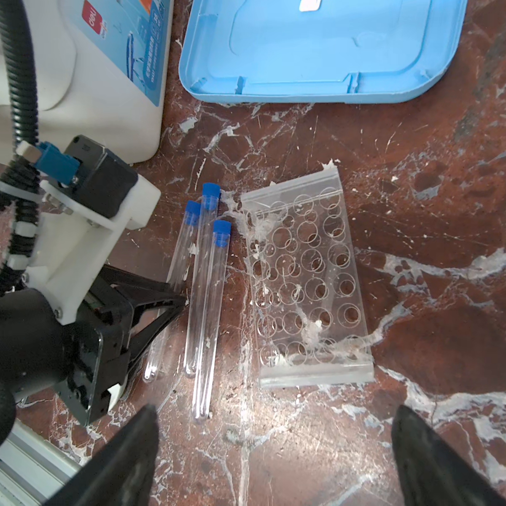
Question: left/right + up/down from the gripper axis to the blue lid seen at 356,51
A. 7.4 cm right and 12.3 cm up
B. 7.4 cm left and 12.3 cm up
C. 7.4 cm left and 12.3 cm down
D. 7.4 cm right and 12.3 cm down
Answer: A

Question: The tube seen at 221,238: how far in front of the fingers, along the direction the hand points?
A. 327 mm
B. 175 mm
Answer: B

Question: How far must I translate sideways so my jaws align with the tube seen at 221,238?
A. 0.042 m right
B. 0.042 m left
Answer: B

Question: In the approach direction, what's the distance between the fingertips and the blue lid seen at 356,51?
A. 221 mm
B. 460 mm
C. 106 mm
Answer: A

